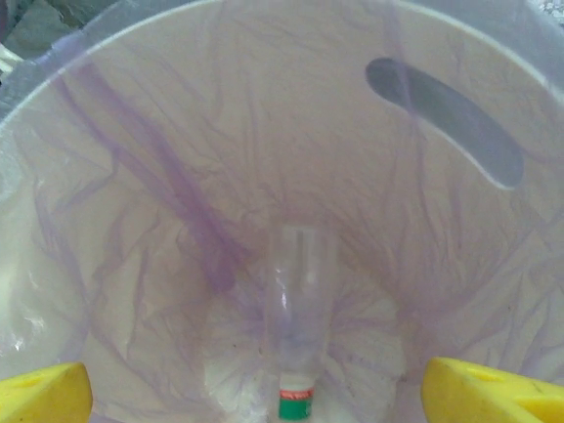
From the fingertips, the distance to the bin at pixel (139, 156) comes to 18.1 centimetres.
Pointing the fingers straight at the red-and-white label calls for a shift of 5.2 centimetres to the right and 22.5 centimetres down.
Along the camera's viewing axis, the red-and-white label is 36.7 centimetres out.
